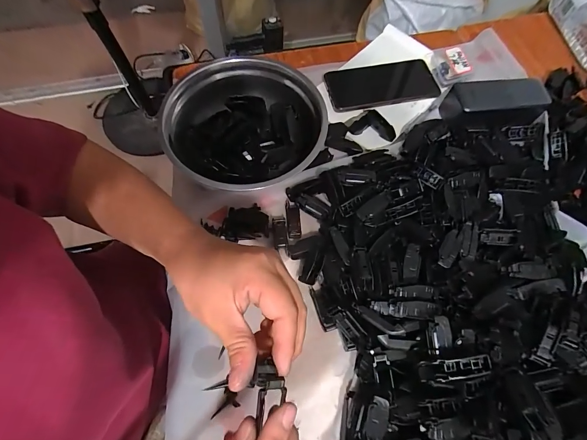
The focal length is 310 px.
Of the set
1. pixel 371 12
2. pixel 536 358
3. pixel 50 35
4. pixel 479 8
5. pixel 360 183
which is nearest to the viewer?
pixel 536 358

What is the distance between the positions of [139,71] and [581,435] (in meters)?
1.492

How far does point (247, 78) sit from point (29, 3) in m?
1.618

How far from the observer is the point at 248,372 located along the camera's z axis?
19.3 centimetres

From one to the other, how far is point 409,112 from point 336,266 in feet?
0.918

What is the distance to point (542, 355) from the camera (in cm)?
28.4

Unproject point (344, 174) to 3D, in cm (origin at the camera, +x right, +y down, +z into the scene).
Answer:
(6.4, -5.7, 38.5)

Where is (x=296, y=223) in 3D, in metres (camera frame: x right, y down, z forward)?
(0.003, 0.005, 0.378)

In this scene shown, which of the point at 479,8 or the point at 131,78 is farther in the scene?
the point at 131,78

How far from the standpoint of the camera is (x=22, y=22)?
141.2 cm

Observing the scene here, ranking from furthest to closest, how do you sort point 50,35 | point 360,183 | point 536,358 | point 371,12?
point 50,35 > point 371,12 > point 360,183 > point 536,358

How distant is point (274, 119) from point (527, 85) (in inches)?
13.72

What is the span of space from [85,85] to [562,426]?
1537 mm

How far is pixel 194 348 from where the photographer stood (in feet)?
1.082

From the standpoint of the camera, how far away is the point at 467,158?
38.6 cm

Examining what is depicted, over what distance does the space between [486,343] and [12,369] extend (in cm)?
35.4

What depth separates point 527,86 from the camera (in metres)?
0.419

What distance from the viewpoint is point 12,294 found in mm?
178

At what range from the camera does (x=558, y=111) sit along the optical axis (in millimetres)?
445

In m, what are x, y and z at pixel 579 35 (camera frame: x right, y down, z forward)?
(0.471, -0.304, 0.507)

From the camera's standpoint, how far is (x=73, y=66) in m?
1.609

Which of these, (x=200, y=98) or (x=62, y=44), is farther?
(x=62, y=44)

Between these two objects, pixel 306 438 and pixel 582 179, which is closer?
pixel 306 438
